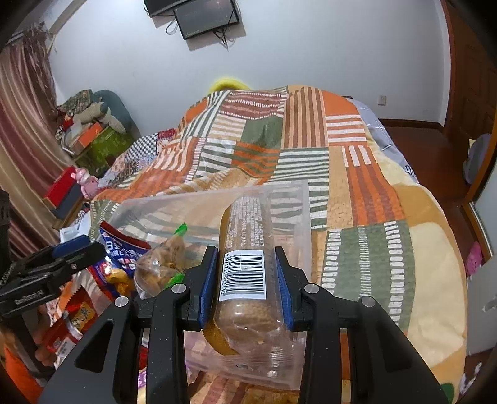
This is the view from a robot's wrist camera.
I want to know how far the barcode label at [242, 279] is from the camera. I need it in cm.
8.4 cm
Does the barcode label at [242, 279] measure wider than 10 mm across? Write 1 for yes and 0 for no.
1
